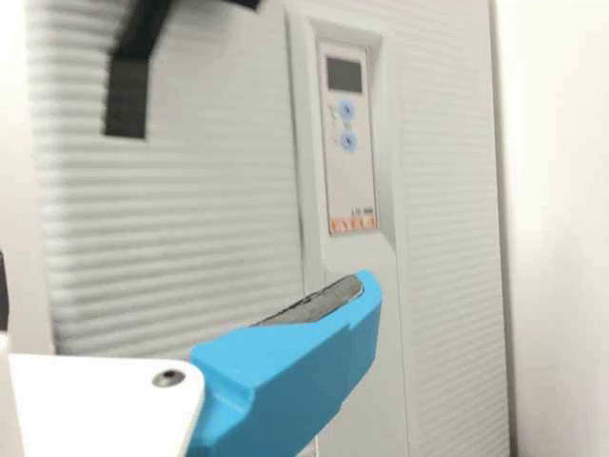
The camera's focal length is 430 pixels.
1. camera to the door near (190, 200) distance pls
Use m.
Approximately 0.135 m.
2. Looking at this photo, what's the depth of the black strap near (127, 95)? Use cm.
Approximately 12.6 cm.
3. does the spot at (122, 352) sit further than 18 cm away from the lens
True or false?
False.
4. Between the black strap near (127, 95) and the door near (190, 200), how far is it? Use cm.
Approximately 3.5 cm.
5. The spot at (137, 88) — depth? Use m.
Approximately 0.127 m.
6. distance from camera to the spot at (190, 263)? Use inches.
Approximately 5.3 in.
